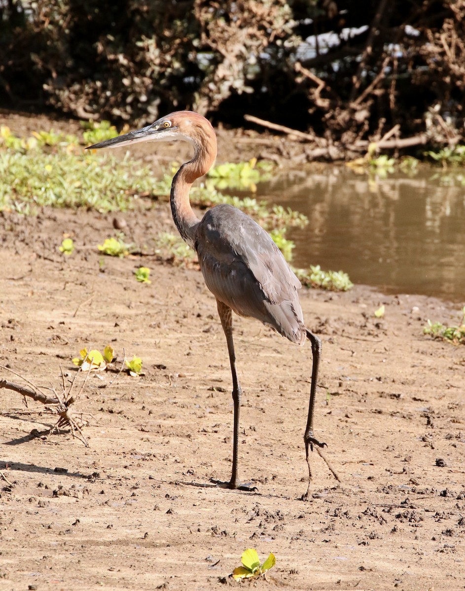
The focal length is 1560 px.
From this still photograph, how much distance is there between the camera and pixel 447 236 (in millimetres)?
19219

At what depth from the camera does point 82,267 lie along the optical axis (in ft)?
46.5

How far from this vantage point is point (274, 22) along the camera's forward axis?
27766 millimetres

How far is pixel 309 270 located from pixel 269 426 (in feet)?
22.9

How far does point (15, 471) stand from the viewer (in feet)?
23.0

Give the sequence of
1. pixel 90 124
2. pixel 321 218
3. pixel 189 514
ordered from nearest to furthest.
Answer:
pixel 189 514 → pixel 321 218 → pixel 90 124

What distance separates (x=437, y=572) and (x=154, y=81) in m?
23.6

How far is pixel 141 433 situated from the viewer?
8.53 meters

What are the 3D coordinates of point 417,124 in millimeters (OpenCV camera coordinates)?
(3487, -3232, 29484)

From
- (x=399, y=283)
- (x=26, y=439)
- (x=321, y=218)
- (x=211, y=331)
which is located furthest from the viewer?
(x=321, y=218)

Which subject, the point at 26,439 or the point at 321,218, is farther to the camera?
the point at 321,218

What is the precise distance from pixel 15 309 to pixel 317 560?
6.16 m

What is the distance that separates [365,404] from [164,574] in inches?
186

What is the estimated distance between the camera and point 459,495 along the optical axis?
760cm

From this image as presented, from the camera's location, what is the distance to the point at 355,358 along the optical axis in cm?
1173

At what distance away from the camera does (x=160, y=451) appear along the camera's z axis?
8187 millimetres

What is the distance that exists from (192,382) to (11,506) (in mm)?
3873

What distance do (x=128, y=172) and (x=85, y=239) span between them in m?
5.72

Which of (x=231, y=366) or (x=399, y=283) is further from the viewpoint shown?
(x=399, y=283)

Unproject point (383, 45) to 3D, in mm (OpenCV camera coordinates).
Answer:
(2868, -4757, 29719)

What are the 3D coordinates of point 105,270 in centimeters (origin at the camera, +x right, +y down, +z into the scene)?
(-116, -23, 1422)

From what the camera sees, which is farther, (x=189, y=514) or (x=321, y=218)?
(x=321, y=218)

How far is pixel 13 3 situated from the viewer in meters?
31.3
